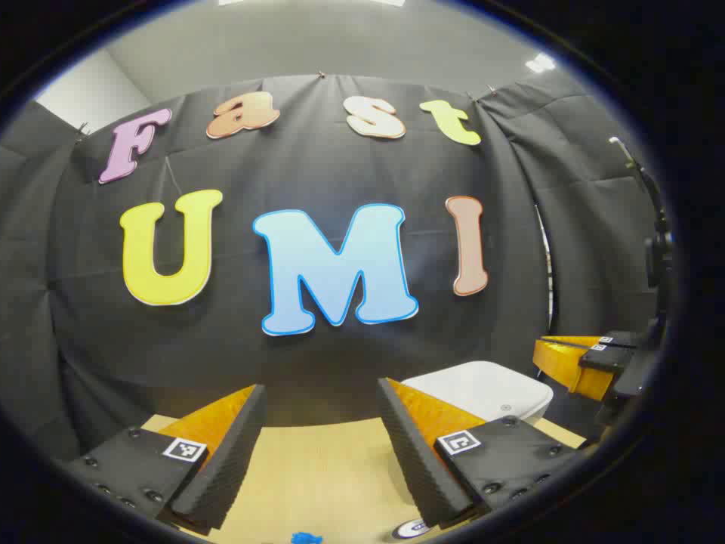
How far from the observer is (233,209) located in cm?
57.0

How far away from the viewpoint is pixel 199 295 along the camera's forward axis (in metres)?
0.538

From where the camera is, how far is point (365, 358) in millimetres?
640

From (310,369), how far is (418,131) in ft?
2.789

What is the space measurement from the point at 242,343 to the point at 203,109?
0.939 meters

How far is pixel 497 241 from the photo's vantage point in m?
0.697

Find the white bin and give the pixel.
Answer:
(481, 390)

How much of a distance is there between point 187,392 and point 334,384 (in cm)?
47.0

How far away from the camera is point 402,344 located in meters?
0.638

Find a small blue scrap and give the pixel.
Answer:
(306, 538)

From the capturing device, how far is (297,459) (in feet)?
1.336

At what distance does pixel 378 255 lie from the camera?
2.040 feet

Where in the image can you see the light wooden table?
(316, 468)

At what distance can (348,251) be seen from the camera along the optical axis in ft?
2.009

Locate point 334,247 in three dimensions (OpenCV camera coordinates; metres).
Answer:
(-0.070, -0.072, 0.615)

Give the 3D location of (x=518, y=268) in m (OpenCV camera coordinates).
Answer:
(0.518, -0.016, 0.676)

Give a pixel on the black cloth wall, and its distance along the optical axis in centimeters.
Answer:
(300, 356), 60.5 centimeters

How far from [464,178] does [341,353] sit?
0.690 meters
